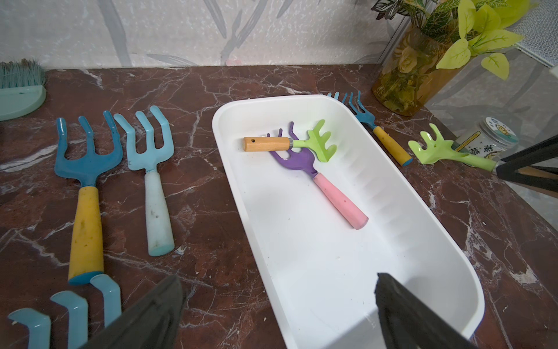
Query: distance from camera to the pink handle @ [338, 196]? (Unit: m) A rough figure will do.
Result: I'd estimate 0.31 metres.
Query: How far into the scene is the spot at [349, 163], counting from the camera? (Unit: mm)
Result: Depth: 364 millimetres.
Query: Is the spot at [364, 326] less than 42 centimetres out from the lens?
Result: yes
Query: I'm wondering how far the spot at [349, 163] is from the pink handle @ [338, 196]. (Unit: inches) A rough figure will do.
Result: About 3 inches.
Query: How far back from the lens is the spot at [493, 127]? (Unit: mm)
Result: About 440 millimetres.
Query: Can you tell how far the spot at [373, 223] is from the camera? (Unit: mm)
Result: Estimated at 324 millimetres.
